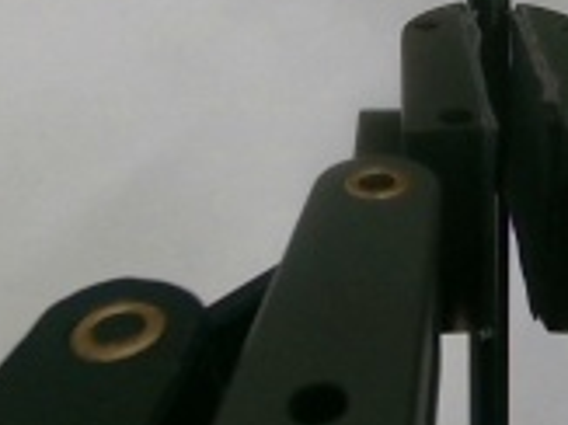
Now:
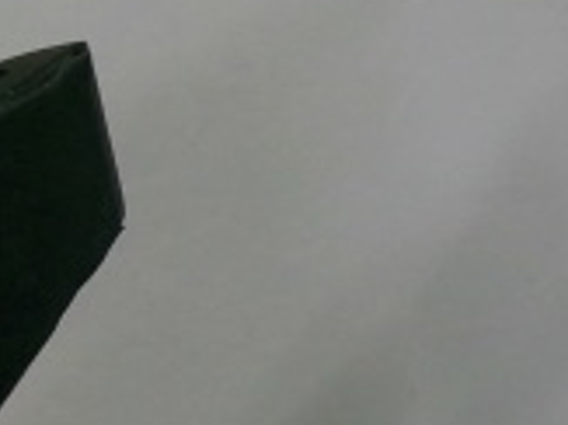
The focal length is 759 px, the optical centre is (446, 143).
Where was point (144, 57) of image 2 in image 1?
out of view
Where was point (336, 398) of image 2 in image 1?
out of view
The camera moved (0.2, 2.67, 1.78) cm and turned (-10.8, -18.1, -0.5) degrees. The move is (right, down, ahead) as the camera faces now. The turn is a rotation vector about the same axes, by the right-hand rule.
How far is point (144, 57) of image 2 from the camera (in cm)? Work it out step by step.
Match in image 1: out of view, so can't triangulate
Depth: about 19.7 cm
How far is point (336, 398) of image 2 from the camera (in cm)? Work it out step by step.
Match in image 1: out of view, so can't triangulate
Depth: about 15.7 cm
